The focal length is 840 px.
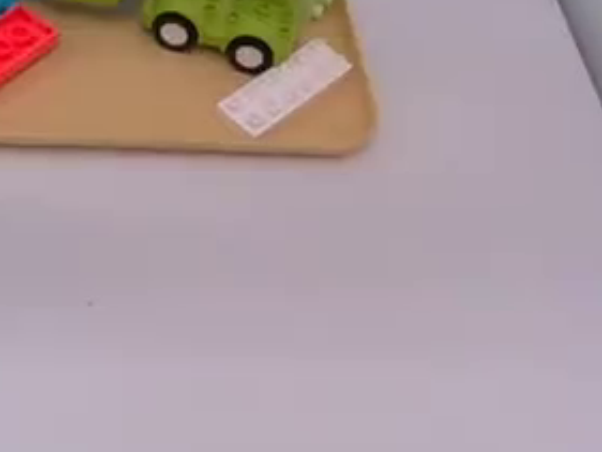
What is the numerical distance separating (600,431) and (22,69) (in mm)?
378

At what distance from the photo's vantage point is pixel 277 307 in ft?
1.447

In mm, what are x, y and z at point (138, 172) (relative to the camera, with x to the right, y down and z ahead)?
(-92, -30, 467)

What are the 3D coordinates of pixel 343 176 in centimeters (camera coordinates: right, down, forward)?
(2.4, -2.9, 50.4)

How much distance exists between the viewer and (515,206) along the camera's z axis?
0.527 meters

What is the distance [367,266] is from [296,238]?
4.2 cm

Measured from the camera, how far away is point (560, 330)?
1.579ft

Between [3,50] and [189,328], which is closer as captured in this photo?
[189,328]

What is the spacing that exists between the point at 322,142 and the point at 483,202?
4.11 inches

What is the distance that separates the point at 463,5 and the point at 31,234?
36.9 cm

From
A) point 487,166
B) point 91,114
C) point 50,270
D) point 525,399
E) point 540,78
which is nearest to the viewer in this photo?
point 50,270

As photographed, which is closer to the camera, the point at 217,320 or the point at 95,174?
the point at 217,320

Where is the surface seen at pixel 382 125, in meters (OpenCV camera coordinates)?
(0.050, -0.063, 0.538)

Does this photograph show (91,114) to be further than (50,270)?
Yes

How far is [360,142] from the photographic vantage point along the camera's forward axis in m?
0.510

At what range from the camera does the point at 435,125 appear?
55.1cm

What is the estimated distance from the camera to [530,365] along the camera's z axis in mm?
462

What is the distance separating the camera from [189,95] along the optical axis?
0.506 metres

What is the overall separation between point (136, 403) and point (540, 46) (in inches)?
15.95

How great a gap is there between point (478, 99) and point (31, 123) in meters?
0.293

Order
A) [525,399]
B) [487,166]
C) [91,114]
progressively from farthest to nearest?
[487,166]
[91,114]
[525,399]

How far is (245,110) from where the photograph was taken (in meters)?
0.499

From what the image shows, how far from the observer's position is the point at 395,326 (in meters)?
0.453
